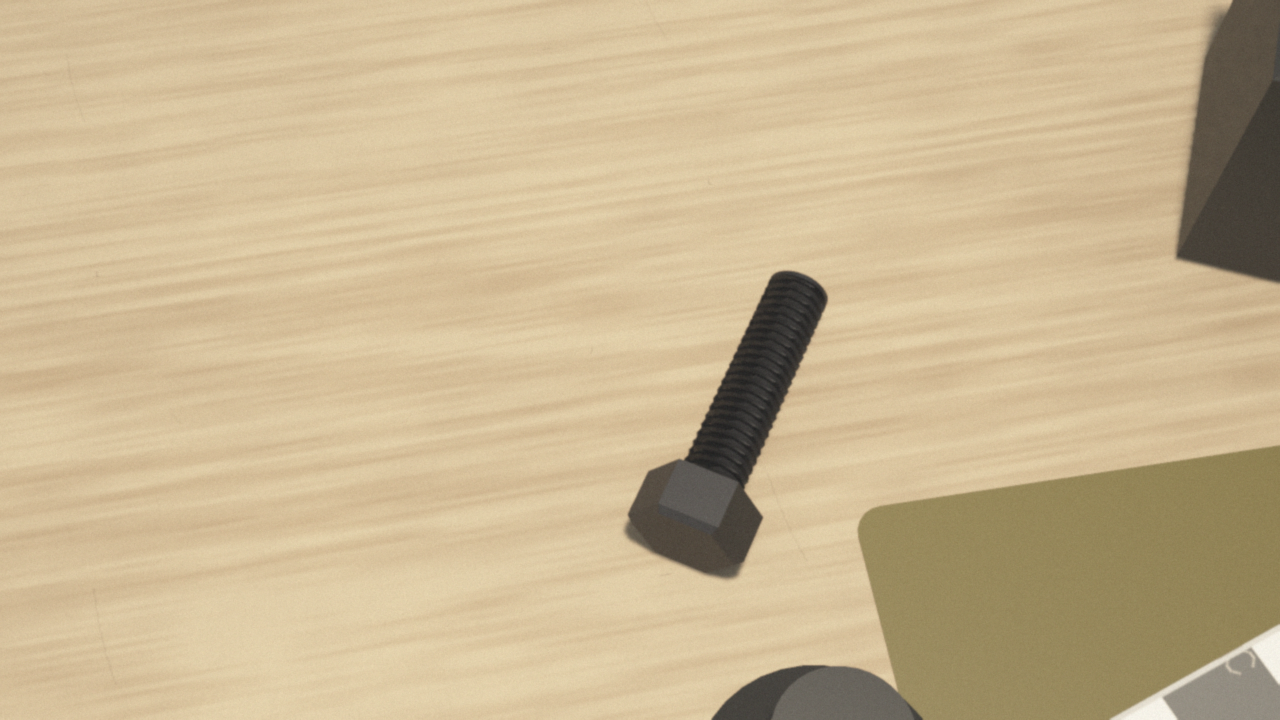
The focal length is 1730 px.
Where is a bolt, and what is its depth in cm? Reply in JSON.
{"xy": [731, 437], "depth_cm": 49.7}
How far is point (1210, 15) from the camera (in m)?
0.61
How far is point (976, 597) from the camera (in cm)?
50.1
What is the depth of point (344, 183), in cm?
56.7
